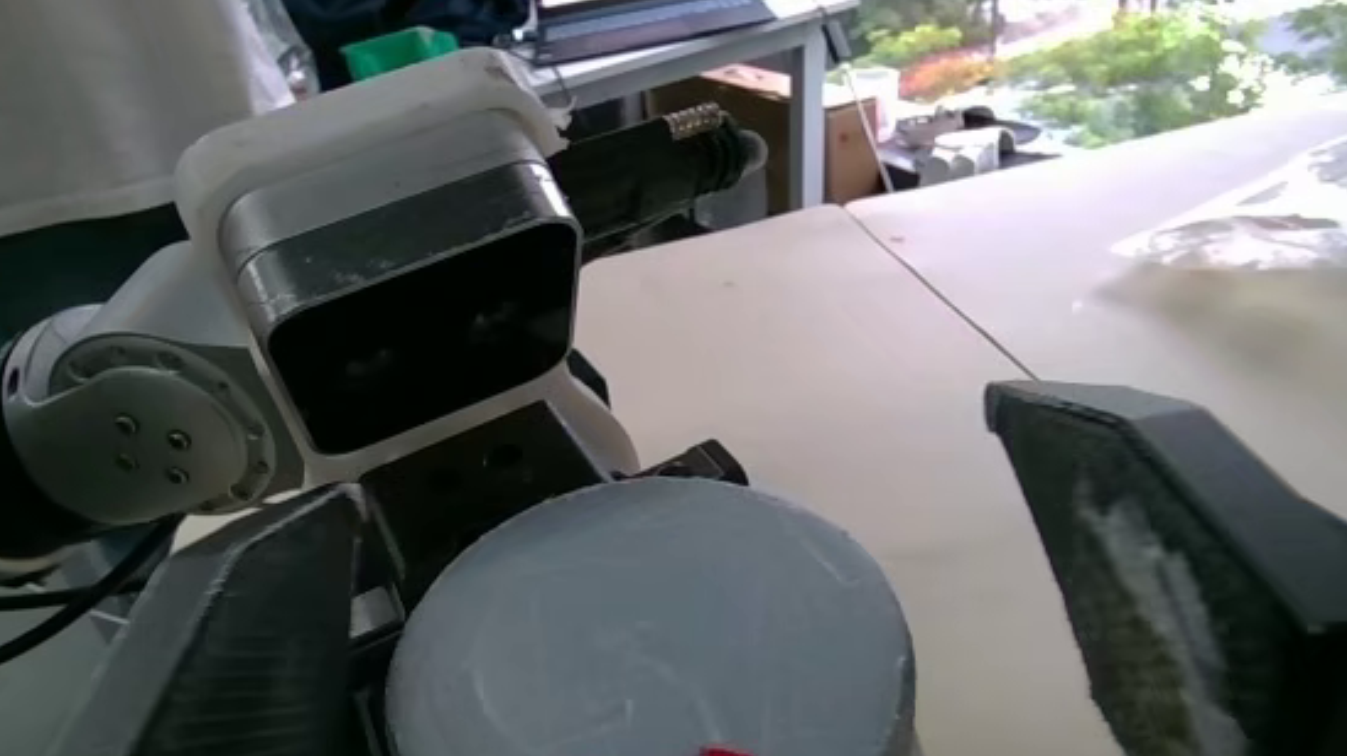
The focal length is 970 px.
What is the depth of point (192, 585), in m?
0.074
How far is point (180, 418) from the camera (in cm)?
21.0
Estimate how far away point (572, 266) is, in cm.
12.1
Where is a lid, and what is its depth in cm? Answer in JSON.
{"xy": [651, 683], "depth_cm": 8.8}
